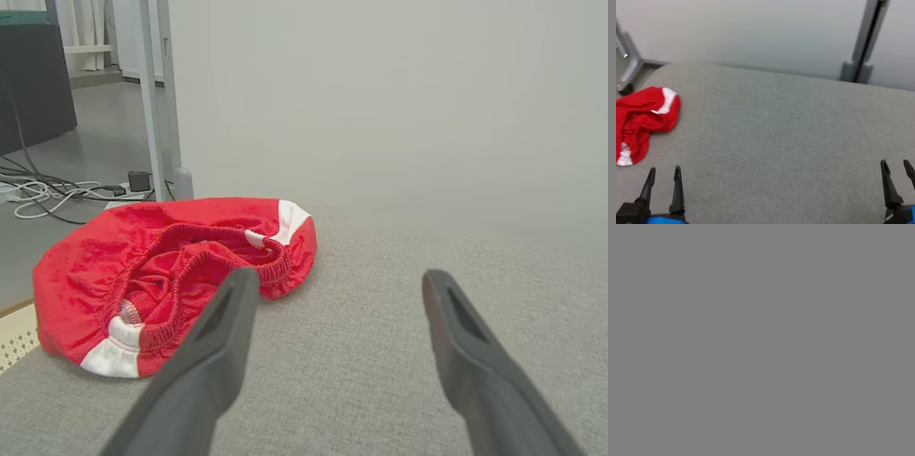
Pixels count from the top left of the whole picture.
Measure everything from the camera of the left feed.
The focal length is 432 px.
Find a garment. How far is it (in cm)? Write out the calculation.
Pixel: (157, 279)
Edges: (41, 344), (284, 200)
Apparent size = √((284 − 41)² + (344 − 200)²) = 282 px
True size ≈ 23.2 cm
Distance = focal length × true size ÷ apparent size = 432 × 23.2 ÷ 282 = 35.5 cm
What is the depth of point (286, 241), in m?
0.37
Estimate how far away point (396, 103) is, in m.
0.77
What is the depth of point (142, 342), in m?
0.26
